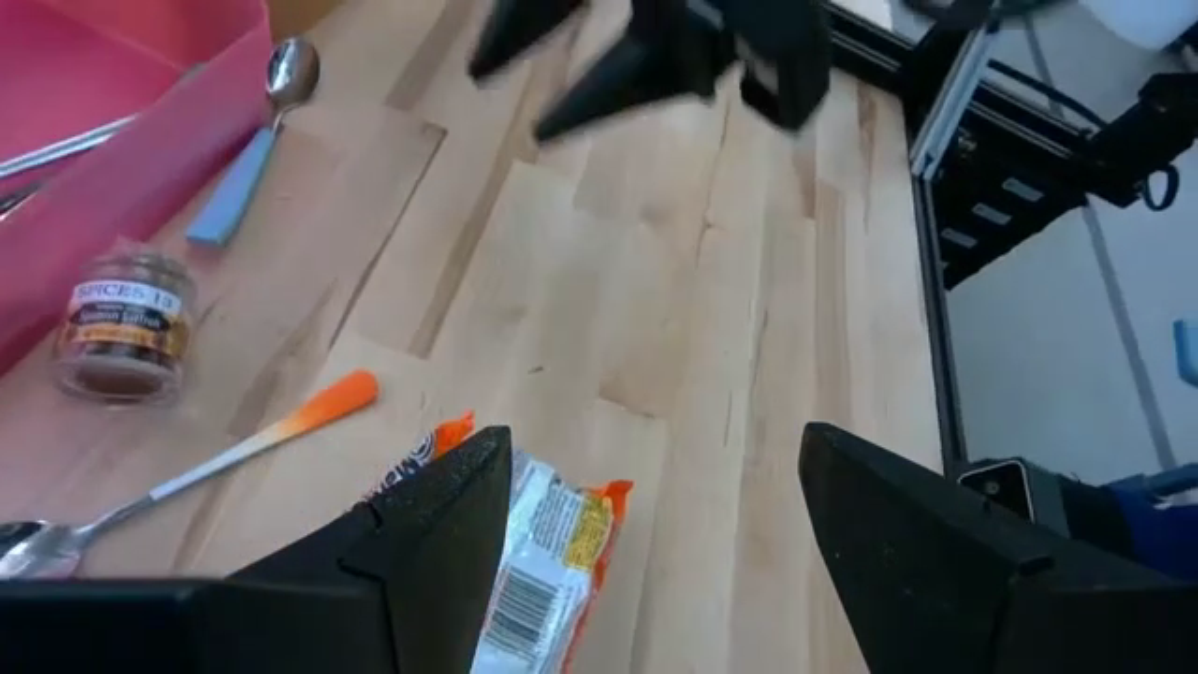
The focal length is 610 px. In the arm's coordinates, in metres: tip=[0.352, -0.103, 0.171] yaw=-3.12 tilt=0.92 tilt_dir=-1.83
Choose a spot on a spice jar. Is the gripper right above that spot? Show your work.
Spice jar: pixel (122, 326)
Spot straight below the gripper: (484, 588)
Offset right in the picture ~ -0.151 m
Offset up in the picture ~ 0.079 m
Picture right, in the arm's axes = (cos(yaw), sin(yaw)) = (cos(-3.12), sin(-3.12)) = (-1.000, -0.022)
Picture up, in the arm's axes = (-sin(yaw), cos(yaw)) = (0.022, -1.000)
Move = offset right * picture right + offset up * picture up = -0.151 * (-1.000, -0.022) + 0.079 * (0.022, -1.000) = (0.153, -0.076) m
New position = tip + move = (0.352, -0.103) + (0.153, -0.076) = (0.505, -0.179) m
Length of the move = sqrt(0.153**2 + (-0.076)**2) = 0.171 m
Lined up (within 0.02 m)? 0.171 >= 0.02, so no
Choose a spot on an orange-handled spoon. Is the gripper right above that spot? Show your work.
Orange-handled spoon: pixel (283, 431)
Spot straight below the gripper: (484, 588)
Offset right in the picture ~ -0.094 m
Offset up in the picture ~ 0.059 m
Picture right, in the arm's axes = (cos(yaw), sin(yaw)) = (cos(-3.12), sin(-3.12)) = (-1.000, -0.022)
Picture up, in the arm's axes = (-sin(yaw), cos(yaw)) = (0.022, -1.000)
Move = offset right * picture right + offset up * picture up = -0.094 * (-1.000, -0.022) + 0.059 * (0.022, -1.000) = (0.095, -0.057) m
New position = tip + move = (0.352, -0.103) + (0.095, -0.057) = (0.447, -0.160) m
Length of the move = sqrt(0.095**2 + (-0.057)**2) = 0.111 m
Lined up (within 0.02 m)? 0.111 >= 0.02, so no
